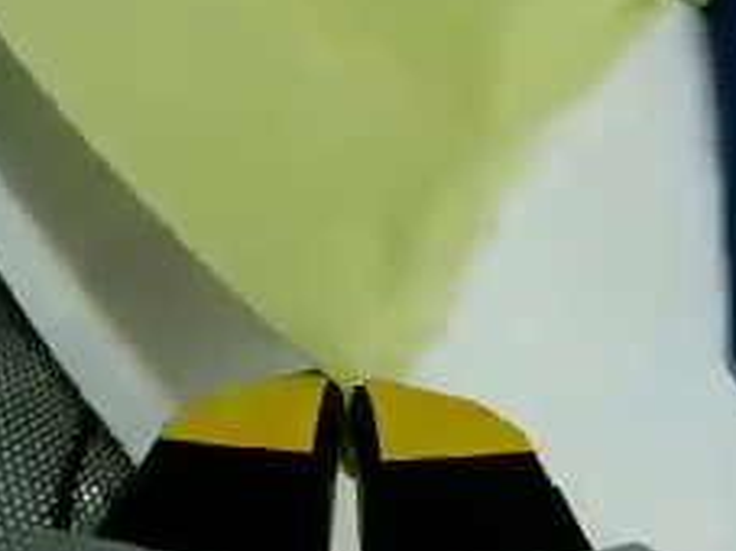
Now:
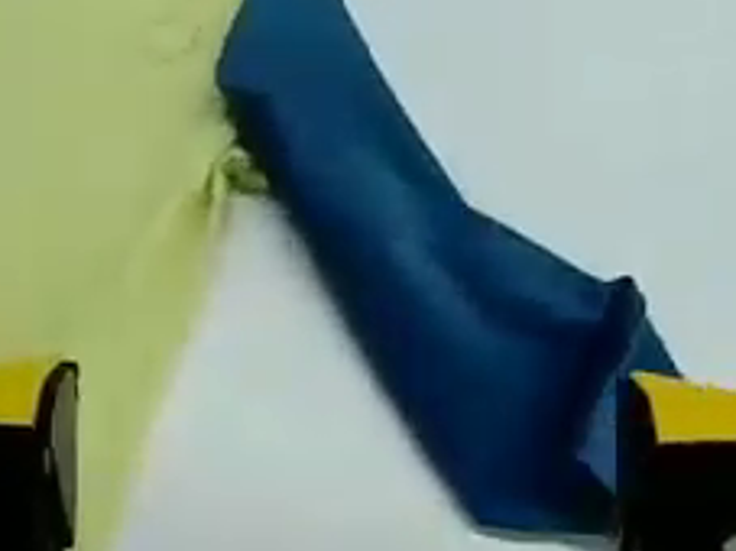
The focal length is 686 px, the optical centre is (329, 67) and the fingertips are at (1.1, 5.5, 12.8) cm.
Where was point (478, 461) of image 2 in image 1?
out of view
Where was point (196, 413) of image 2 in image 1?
[568, 171]
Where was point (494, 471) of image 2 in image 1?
out of view
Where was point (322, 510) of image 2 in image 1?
[648, 300]
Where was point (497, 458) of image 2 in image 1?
out of view
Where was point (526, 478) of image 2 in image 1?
out of view
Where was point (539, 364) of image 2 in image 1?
out of view
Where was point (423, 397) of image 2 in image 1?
out of view
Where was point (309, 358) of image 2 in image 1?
[683, 165]
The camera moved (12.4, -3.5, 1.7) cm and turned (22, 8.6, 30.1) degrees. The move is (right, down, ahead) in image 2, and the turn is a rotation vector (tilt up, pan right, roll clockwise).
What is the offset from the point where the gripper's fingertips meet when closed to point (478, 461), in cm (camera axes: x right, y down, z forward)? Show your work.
Same point in image 1: out of view, so can't triangulate
Estimated depth ≈ 17.1 cm
Right of the camera ≈ 4.3 cm
Down from the camera ≈ 11.4 cm
Offset = (right, down, depth) - fingertips = (4.3, 11.4, 17.1) - (1.1, 5.5, 12.8) = (3.2, 5.9, 4.3) cm
Between the fingers? no
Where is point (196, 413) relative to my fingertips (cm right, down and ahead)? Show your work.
Same point in image 1: (568, 171)
Lens distortion: too large to triangulate
Estimated depth ≈ 18.7 cm
Right of the camera ≈ -4.1 cm
Down from the camera ≈ 10.5 cm
Offset = (right, down, depth) - fingertips = (-4.1, 10.5, 18.7) - (1.1, 5.5, 12.8) = (-5.2, 5.0, 5.9) cm
Between the fingers? no
